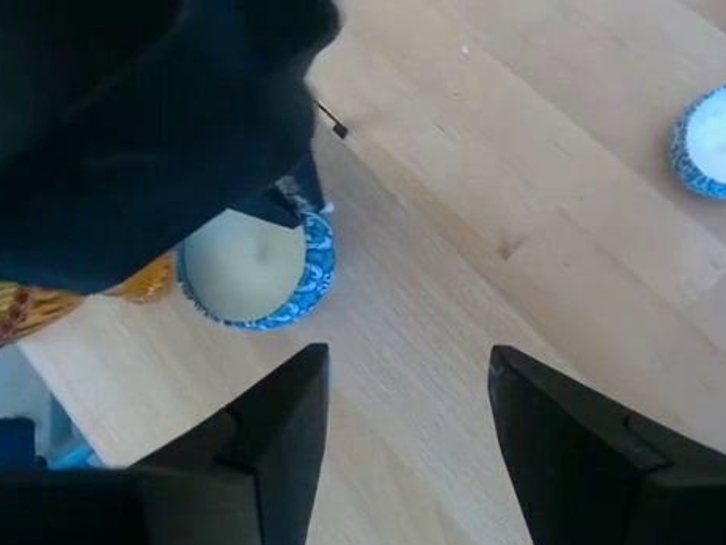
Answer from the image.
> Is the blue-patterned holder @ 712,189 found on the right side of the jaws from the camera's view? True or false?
True.
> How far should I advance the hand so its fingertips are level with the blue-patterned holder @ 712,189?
7.5 in.
